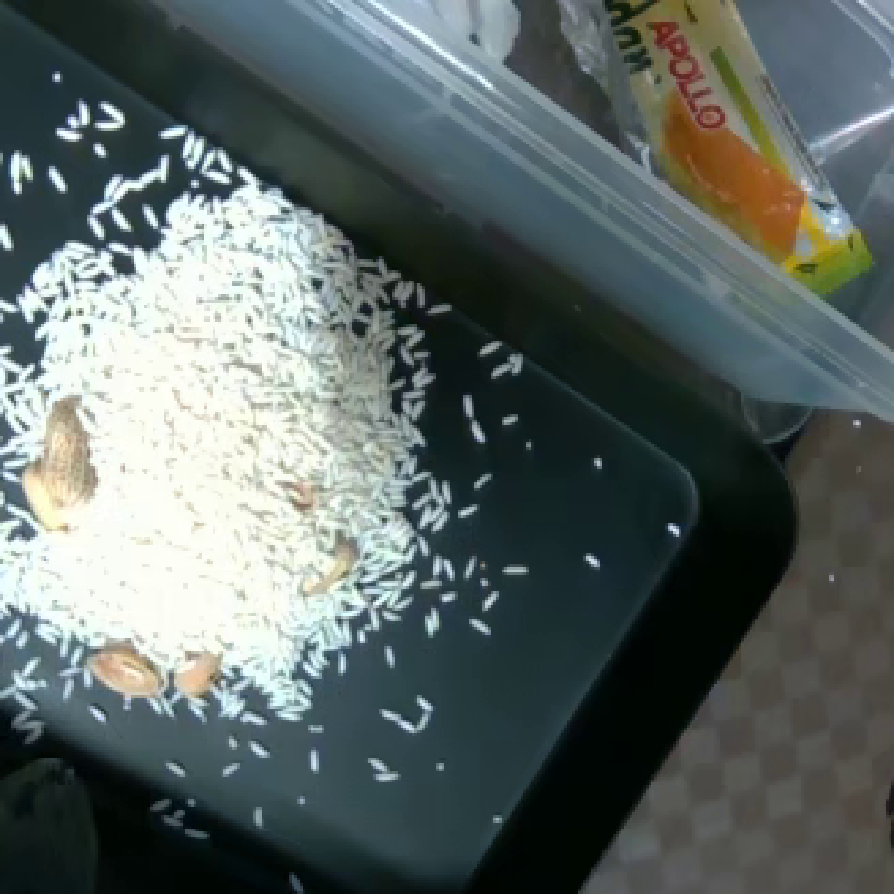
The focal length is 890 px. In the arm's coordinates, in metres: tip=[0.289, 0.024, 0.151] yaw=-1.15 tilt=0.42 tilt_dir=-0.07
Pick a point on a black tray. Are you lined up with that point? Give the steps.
Black tray: at (568, 693)
Spot straight below the gripper: (366, 563)
Offset right in the picture ≈ 0.060 m
Offset up in the picture ≈ -0.041 m
Picture right, in the arm's axes = (cos(yaw), sin(yaw)) = (cos(-1.15), sin(-1.15)) = (0.408, -0.913)
Picture up, in the arm's axes = (-sin(yaw), cos(yaw)) = (0.913, 0.408)
Move = offset right × picture right + offset up × picture up = 0.060 × (0.408, -0.913) + (-0.041) × (0.913, 0.408) = (-0.013, -0.072) m
Goal = tip + move = (0.289, 0.024) + (-0.013, -0.072) = (0.276, -0.048) m
Length of the move = √((-0.013)² + (-0.072)²) = 0.073 m
Lined up (within 0.02 m)? 0.073 ≥ 0.02, so no
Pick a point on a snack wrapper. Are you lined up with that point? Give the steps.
Snack wrapper: at (707, 107)
Spot straight below the gripper: (366, 563)
Offset right in the picture ≈ 0.090 m
Offset up in the picture ≈ 0.126 m
Picture right, in the arm's axes = (cos(yaw), sin(yaw)) = (cos(-1.15), sin(-1.15)) = (0.408, -0.913)
Picture up, in the arm's axes = (-sin(yaw), cos(yaw)) = (0.913, 0.408)
Move = offset right × picture right + offset up × picture up = 0.090 × (0.408, -0.913) + 0.126 × (0.913, 0.408) = (0.152, -0.031) m
Goal = tip + move = (0.289, 0.024) + (0.152, -0.031) = (0.441, -0.007) m
Length of the move = √(0.152² + (-0.031)²) = 0.155 m
Lined up (within 0.02 m)? 0.155 ≥ 0.02, so no
